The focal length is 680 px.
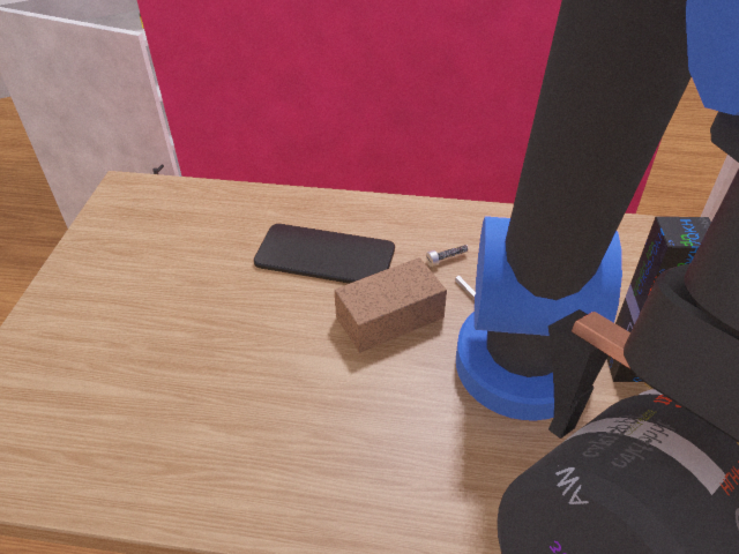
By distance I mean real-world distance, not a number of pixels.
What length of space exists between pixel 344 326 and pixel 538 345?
0.215m

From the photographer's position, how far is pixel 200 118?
1.143 m

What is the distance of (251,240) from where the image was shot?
2.777 feet

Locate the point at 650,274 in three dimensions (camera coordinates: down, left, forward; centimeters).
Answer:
(-0.3, -24.5, 59.3)

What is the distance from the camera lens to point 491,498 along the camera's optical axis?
0.603m

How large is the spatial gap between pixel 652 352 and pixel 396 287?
0.490 meters

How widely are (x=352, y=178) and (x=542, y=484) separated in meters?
0.971

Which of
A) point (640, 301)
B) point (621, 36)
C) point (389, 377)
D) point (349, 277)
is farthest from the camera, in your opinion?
point (349, 277)

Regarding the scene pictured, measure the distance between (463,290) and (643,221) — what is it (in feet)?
0.877

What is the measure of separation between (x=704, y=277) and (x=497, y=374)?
446 mm

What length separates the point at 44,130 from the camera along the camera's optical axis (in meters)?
1.726

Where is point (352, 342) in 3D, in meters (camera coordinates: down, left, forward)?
(0.070, 0.018, 0.728)

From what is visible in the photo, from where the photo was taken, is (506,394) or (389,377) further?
(389,377)

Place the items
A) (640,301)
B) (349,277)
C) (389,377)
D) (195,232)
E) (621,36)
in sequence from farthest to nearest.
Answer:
(195,232) → (349,277) → (389,377) → (640,301) → (621,36)

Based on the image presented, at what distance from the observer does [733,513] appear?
0.808 feet

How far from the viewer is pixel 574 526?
0.799ft

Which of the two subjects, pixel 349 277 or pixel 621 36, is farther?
pixel 349 277

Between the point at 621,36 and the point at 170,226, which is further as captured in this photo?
the point at 170,226

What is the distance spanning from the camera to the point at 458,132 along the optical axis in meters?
1.088

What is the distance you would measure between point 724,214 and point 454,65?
2.778 feet

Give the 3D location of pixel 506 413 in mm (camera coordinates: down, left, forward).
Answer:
(132, -132, 655)

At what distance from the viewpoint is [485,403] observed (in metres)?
0.662

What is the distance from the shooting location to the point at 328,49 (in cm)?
102.0
